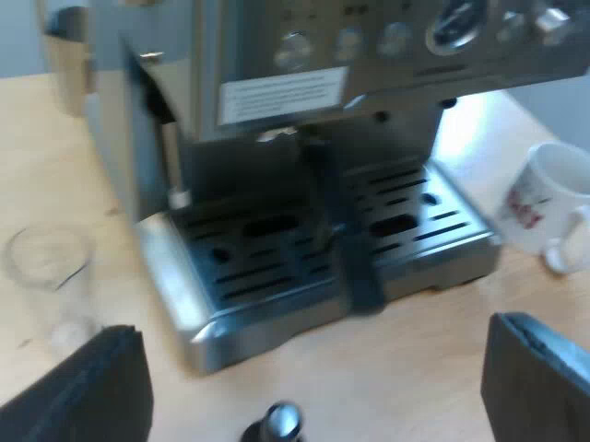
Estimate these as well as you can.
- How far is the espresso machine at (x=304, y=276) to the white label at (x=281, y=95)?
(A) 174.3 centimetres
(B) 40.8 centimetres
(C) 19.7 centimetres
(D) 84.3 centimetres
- C
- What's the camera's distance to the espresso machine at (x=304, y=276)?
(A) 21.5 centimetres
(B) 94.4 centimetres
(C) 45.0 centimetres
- C
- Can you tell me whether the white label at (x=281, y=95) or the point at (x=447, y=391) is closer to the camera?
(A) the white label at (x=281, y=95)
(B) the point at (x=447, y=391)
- A
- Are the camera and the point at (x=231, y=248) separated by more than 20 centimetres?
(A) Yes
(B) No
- A
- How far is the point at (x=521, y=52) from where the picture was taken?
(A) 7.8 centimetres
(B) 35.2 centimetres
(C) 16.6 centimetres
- B
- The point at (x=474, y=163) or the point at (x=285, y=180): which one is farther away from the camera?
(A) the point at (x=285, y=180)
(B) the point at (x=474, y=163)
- B
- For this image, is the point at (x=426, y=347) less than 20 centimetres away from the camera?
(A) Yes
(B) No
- B
